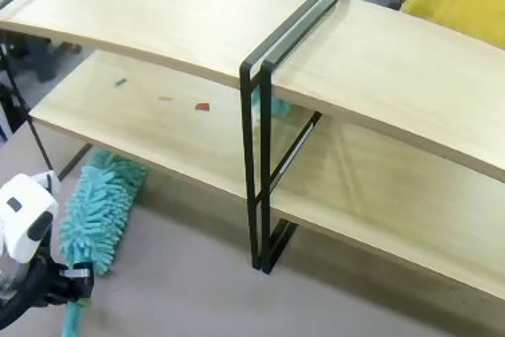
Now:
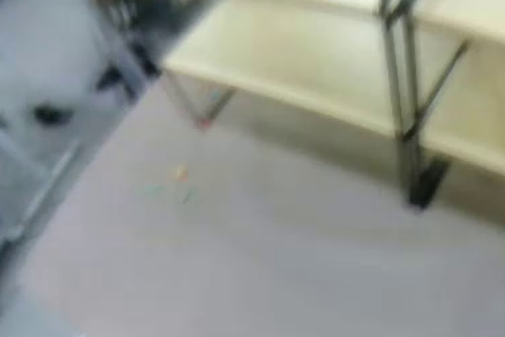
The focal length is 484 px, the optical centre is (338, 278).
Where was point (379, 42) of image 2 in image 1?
[236, 106]
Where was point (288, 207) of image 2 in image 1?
[137, 265]
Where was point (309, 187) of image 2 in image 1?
[158, 246]
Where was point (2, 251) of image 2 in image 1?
out of view
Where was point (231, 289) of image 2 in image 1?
out of view
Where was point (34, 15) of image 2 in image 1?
out of view
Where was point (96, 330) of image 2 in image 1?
out of view
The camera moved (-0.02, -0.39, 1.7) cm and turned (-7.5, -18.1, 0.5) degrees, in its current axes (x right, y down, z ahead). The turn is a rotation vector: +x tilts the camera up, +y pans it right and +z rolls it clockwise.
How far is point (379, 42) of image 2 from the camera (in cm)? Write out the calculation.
Match in image 1: (236, 106)
Lens distortion: too large to triangulate
Depth by eye ≈ 60.2 cm
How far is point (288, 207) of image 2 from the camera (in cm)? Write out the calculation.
Match in image 1: (137, 265)
Lens distortion: too large to triangulate
Depth by eye ≈ 71.2 cm
